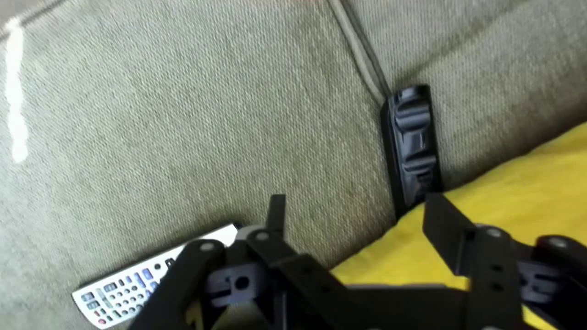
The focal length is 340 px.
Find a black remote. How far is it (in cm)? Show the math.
Location: (413, 146)
Opposite edges: (402, 89), (418, 203)
Apparent size = sqrt((418 - 402)^2 + (203 - 89)^2) = 115 px
True size: about 10.3 cm
Depth = focal length * true size / apparent size = 340 * 10.3 / 115 = 30.5 cm
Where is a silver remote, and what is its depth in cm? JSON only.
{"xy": [124, 291], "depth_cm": 33.3}
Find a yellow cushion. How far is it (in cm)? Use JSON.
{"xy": [527, 193], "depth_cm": 25.2}
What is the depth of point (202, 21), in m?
0.282
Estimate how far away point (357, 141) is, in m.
0.311
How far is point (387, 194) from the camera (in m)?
0.322
